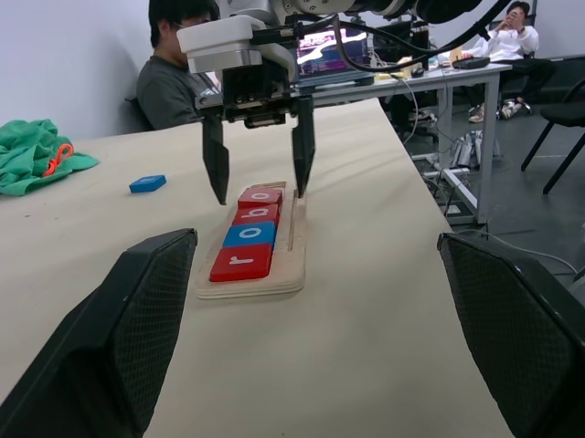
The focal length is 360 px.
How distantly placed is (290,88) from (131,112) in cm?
93.5

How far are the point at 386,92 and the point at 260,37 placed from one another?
1.090 metres

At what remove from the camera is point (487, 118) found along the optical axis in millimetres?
1277

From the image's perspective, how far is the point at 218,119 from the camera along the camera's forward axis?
265mm

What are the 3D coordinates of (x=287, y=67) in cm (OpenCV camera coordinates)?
(-0.2, -9.9, 23.8)

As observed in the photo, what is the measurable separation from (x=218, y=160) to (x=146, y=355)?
8.08 inches

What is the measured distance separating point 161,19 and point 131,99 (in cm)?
23.3

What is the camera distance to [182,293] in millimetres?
87

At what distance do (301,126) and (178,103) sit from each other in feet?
2.523

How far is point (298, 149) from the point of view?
25.7cm

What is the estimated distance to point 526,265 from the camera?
0.232ft

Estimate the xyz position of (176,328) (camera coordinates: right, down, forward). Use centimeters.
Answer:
(-2.6, 2.5, 8.2)

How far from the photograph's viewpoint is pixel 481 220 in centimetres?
142.7

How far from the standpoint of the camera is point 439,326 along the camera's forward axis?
12.0cm

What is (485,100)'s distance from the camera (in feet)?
4.152

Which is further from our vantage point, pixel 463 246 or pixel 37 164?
pixel 37 164

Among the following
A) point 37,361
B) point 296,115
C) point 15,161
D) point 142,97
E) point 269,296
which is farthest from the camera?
point 142,97

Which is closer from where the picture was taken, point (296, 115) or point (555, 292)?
point (555, 292)

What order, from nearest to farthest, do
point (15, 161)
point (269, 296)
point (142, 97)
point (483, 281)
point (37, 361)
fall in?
point (37, 361)
point (483, 281)
point (269, 296)
point (15, 161)
point (142, 97)

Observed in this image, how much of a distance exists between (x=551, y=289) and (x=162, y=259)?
7.4cm

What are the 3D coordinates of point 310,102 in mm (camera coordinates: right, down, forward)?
(14, -83, 259)

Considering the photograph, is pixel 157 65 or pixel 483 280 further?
pixel 157 65

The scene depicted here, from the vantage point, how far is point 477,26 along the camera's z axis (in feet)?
0.988
